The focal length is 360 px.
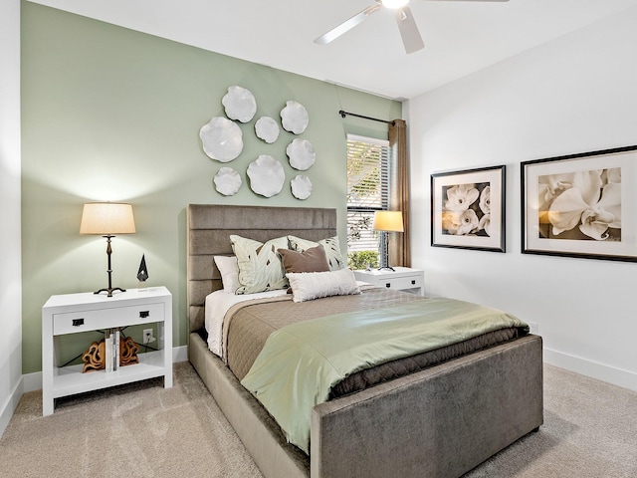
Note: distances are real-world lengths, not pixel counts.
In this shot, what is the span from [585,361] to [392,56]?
313 cm

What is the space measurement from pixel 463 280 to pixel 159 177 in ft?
10.6

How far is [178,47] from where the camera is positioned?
3137mm

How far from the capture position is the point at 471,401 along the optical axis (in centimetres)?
171

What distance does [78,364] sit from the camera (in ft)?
8.95

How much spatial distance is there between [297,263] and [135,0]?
7.30 feet

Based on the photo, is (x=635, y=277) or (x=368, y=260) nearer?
(x=635, y=277)

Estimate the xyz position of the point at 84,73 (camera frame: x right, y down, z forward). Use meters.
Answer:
(-1.82, -1.29, 2.76)

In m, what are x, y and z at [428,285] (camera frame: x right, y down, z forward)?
(1.33, 0.56, 4.30)

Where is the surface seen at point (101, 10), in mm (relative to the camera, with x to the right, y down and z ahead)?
(-1626, -1708, 2664)

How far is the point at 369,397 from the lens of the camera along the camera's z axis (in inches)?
54.1

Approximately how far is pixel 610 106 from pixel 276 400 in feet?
10.6

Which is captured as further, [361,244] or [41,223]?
[361,244]

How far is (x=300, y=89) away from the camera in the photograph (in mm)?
3814

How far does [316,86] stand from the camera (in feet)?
12.9

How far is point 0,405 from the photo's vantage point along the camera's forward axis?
2.05 meters

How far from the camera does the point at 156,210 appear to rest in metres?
3.06

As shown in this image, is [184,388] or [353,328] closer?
[353,328]

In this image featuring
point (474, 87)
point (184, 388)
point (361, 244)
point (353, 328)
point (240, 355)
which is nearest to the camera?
point (353, 328)

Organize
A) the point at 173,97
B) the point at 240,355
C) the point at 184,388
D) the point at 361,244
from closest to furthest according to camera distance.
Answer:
the point at 240,355 → the point at 184,388 → the point at 173,97 → the point at 361,244

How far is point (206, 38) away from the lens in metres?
3.04

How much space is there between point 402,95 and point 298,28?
6.32 ft

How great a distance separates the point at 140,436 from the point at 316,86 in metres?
3.53
